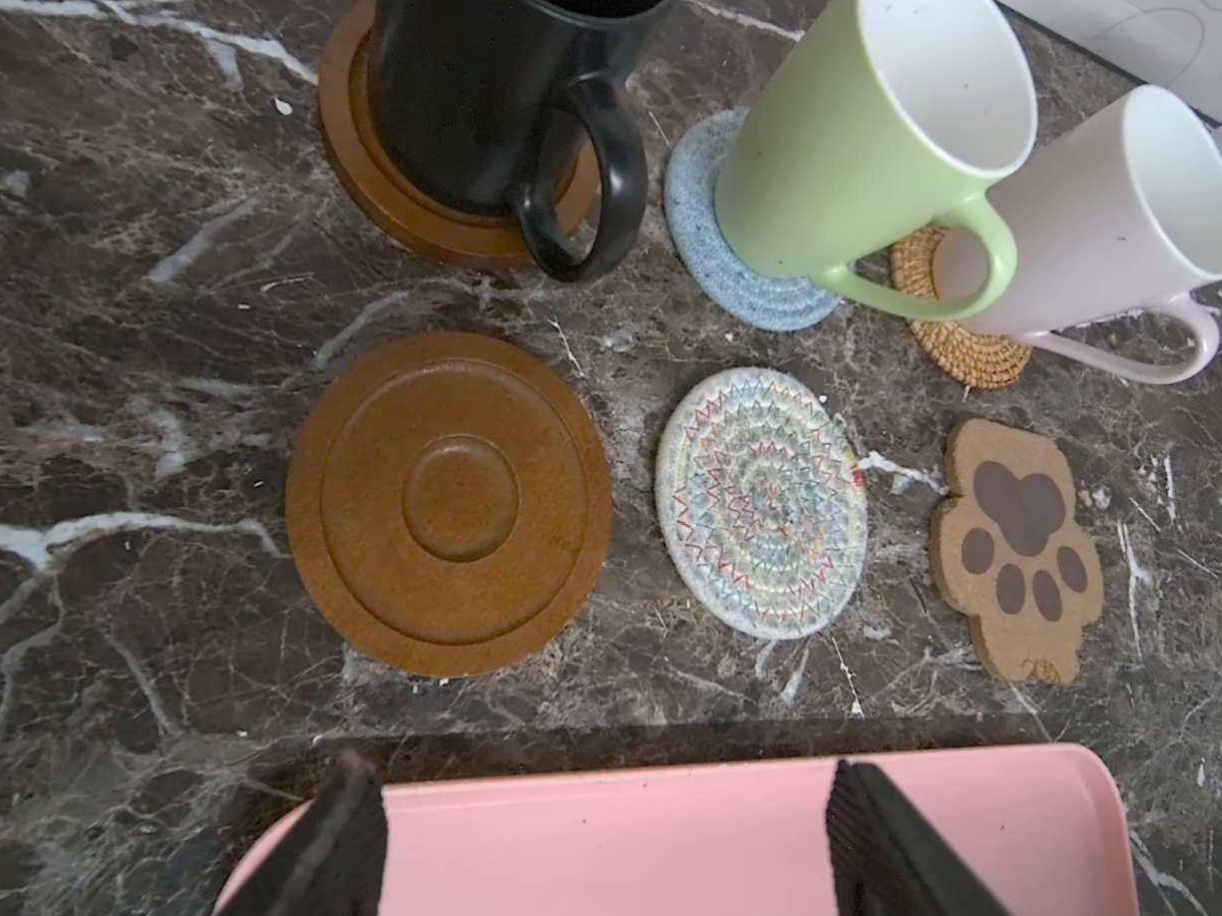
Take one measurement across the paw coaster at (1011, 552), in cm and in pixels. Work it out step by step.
Actual span ≈ 12.6 cm
Edge pixels: (995, 676), (1041, 437)
Span in pixels = √((1041 - 995)² + (676 - 437)²) = 243 px
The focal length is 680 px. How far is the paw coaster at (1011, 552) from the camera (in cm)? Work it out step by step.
Depth = focal length · actual span / span in pixels = 680 · 12.6 / 243 = 35.3 cm
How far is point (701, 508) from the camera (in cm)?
26.8
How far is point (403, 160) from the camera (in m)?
0.239
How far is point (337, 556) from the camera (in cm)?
20.8
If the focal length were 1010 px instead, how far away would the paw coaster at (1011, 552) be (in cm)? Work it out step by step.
Depth = focal length · actual span / span in pixels = 1010 · 12.6 / 243 = 52.4 cm
